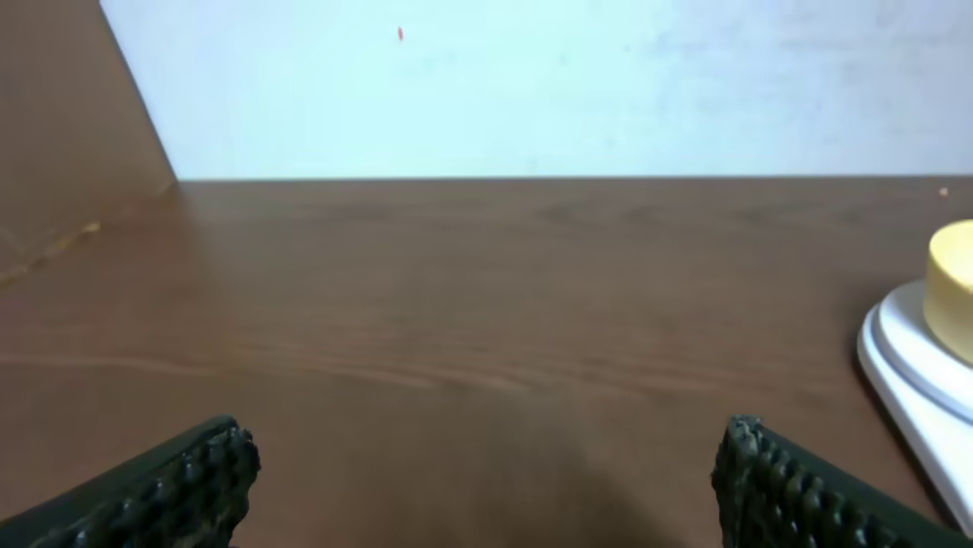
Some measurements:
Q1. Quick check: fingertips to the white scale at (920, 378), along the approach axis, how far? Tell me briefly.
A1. About 13.8 centimeters.

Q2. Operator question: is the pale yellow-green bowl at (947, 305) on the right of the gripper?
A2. yes

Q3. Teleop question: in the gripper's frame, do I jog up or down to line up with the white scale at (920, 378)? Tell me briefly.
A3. It's down.

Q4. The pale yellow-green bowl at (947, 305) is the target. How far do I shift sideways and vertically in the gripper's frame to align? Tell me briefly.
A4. Go 23.8 centimeters right and 5.4 centimeters down.

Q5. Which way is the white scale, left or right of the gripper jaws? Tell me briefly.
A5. Hmm, right.

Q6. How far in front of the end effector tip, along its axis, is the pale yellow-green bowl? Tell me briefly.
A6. Around 15.1 centimeters forward.

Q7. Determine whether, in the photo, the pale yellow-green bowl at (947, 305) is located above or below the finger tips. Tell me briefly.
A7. The pale yellow-green bowl at (947, 305) appears above the finger tips in the photo.

